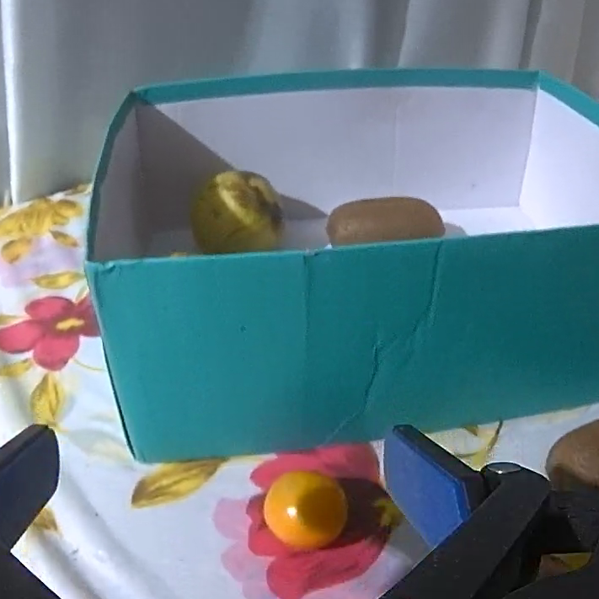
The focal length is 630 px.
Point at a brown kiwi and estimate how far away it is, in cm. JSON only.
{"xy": [383, 221], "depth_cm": 37.1}
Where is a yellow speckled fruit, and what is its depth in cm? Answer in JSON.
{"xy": [236, 213], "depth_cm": 36.0}
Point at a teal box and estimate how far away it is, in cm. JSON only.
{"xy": [386, 350], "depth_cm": 23.8}
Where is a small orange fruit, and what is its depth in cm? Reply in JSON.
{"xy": [306, 508], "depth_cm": 21.9}
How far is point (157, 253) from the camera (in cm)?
41.1
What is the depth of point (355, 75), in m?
0.377
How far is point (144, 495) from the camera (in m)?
0.259
